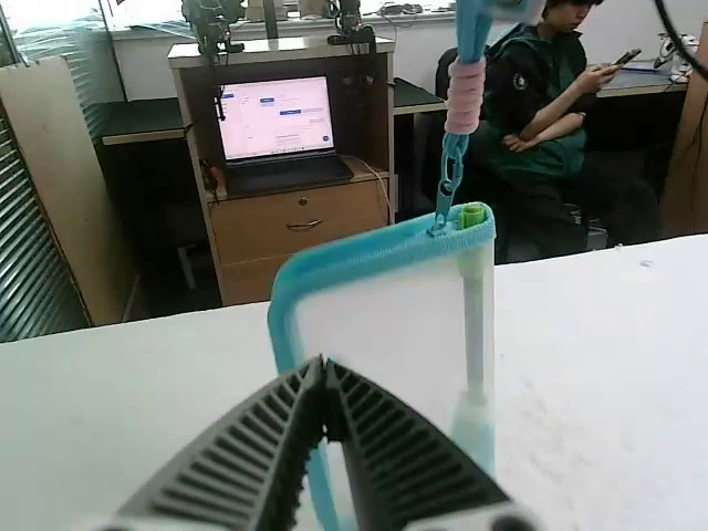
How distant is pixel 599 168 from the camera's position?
5.947 ft

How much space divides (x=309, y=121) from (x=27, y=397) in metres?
1.147

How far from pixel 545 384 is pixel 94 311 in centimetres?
113.7

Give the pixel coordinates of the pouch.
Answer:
[382, 322]

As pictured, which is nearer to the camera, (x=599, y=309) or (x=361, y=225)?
(x=599, y=309)

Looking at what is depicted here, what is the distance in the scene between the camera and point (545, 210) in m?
1.745

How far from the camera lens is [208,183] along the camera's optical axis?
133.3cm

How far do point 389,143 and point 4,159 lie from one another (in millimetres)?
888

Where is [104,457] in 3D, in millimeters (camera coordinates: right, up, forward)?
(-205, -157, 412)

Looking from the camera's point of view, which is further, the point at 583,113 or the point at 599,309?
the point at 583,113

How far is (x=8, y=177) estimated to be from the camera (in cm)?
98.1

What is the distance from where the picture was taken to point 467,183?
2057 millimetres

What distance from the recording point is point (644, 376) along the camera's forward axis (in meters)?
0.461

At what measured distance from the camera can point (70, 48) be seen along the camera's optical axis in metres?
1.448

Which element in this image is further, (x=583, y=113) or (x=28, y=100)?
(x=583, y=113)

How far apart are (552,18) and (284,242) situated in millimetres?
1109

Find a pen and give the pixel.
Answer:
(472, 322)

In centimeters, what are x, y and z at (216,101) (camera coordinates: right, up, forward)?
(-37.0, 44.1, 134.1)

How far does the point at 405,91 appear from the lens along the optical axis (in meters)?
1.880
